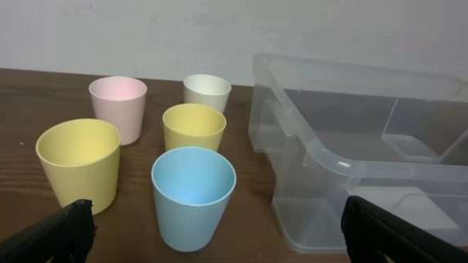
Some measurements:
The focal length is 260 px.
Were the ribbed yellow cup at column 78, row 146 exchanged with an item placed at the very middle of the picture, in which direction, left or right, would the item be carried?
left

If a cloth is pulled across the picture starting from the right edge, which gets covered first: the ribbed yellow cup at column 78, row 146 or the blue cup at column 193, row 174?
the blue cup

